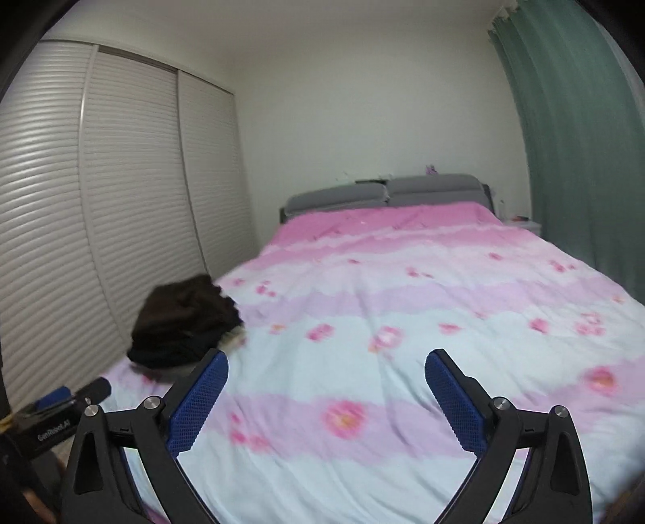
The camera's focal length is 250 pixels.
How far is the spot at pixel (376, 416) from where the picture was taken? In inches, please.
14.3 in
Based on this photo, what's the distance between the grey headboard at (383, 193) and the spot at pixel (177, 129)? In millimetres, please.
1770 mm
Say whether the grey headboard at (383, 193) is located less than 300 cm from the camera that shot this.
yes
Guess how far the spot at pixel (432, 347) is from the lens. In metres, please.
0.454 m
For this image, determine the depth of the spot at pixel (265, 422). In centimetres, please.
37.4 cm
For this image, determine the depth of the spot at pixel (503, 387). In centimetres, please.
32.7 cm
